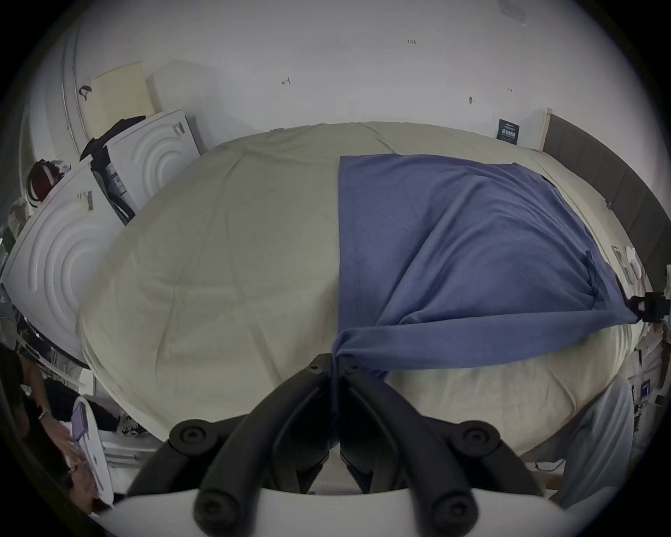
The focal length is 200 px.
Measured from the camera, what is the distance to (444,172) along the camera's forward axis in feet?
1.027

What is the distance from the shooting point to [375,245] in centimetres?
22.7

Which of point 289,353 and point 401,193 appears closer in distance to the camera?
point 289,353

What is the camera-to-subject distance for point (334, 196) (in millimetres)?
306

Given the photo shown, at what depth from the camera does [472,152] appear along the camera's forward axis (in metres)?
0.446

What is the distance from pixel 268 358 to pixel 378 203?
24.8 centimetres

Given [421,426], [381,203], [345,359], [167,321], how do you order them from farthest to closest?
[381,203] > [167,321] > [345,359] > [421,426]

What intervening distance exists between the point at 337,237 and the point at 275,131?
830 millimetres

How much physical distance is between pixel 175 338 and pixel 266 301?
12.9 centimetres

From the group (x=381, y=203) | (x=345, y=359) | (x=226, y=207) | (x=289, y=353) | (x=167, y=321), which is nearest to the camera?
(x=345, y=359)

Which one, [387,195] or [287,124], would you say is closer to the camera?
[387,195]

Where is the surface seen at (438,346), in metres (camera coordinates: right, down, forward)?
(0.074, 0.056, 0.124)

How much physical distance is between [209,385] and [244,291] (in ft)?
0.360

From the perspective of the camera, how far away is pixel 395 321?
0.515 ft

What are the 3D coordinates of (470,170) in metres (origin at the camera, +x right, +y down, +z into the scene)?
(0.274, -0.202, 0.312)

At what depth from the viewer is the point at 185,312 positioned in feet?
0.650

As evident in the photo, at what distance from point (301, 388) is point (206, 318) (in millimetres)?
178

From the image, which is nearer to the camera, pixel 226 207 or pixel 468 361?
pixel 468 361

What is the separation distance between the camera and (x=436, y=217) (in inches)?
9.51

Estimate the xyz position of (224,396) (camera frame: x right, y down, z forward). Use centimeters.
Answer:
(-10.2, 11.6, 13.9)

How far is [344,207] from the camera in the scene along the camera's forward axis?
11.16 inches

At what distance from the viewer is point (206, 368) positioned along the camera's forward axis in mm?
155

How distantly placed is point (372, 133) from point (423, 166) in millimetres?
340
